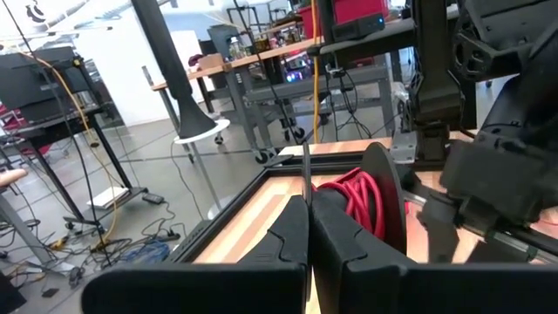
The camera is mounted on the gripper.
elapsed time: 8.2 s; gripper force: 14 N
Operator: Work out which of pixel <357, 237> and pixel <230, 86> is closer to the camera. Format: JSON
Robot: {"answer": "pixel <357, 237>"}
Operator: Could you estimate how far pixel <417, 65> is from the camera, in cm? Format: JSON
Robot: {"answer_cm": 46.7}
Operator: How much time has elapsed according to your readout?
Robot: The elapsed time is 8.2 s.
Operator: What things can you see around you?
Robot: I can see a spool of red cord, a wooden tabletop with a black edge, black robotic equipment, desks, a monitor and cables on a tiled floor.
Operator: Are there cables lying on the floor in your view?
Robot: Yes, there are.
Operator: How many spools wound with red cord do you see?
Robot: Just one.
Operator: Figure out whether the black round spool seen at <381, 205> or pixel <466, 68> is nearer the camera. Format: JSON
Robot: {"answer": "black round spool seen at <381, 205>"}
